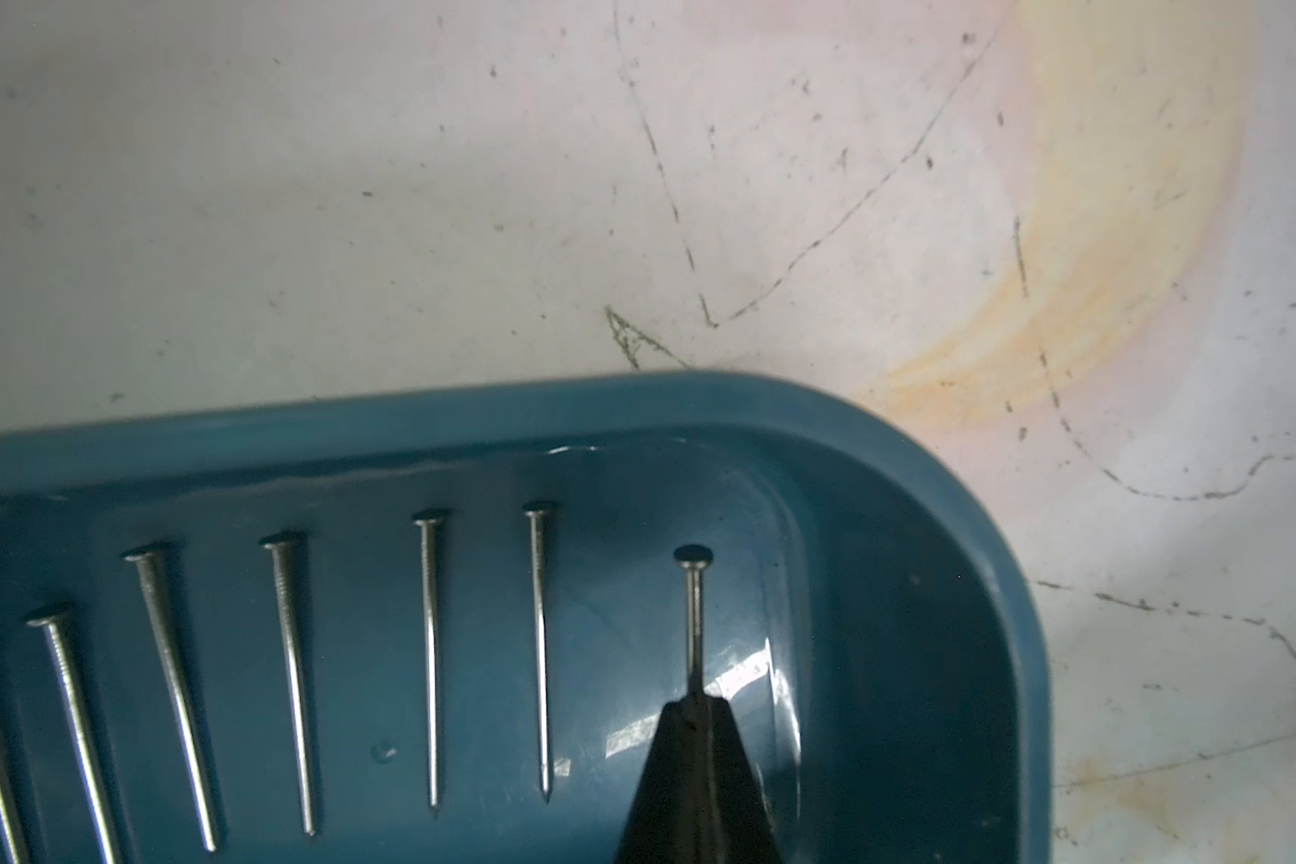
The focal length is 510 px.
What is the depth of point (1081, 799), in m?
0.154
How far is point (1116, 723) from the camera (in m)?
0.151
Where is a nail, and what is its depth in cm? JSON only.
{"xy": [149, 557], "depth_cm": 10.9}
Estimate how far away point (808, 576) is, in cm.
13.1
